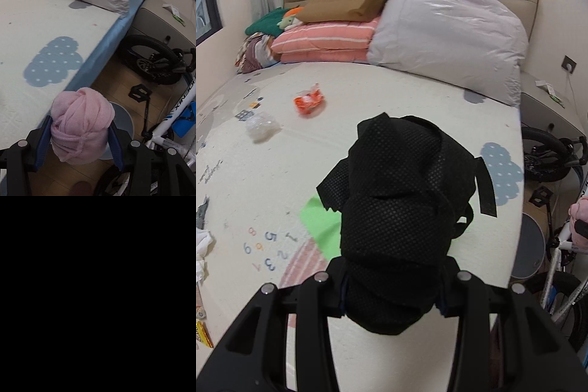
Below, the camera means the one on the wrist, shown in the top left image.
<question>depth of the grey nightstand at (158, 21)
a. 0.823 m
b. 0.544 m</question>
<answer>b</answer>
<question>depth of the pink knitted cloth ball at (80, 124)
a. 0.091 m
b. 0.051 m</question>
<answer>a</answer>
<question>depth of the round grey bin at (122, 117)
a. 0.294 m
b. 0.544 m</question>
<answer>b</answer>
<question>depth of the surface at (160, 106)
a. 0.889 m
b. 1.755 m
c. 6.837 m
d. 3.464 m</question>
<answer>a</answer>
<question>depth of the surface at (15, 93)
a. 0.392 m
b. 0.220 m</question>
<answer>b</answer>
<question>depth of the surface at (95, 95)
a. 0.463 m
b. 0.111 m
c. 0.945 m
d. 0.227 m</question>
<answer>b</answer>
